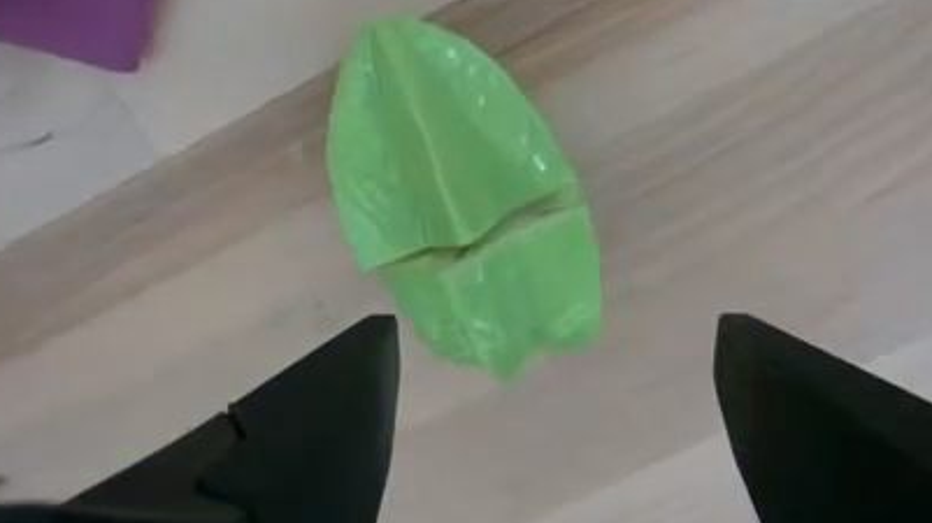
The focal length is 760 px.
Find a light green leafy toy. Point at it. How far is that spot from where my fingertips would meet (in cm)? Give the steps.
Where the fingertips would meet: at (563, 355), depth ≈ 11.0 cm
Light green leafy toy: at (466, 217), depth ≈ 14.2 cm
Ahead = object depth - fingertip depth = 14.2 - 11.0 = 3.2 cm
Right of the fingertips ≈ -1.5 cm
Down from the fingertips ≈ -2.0 cm
Distance = √(ahead² + right² + down²) = √(3.2² + (-1.5)² + (-2.0)²) = 4.1 cm
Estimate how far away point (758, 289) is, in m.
0.198
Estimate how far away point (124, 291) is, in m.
0.183
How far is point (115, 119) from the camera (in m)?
0.168
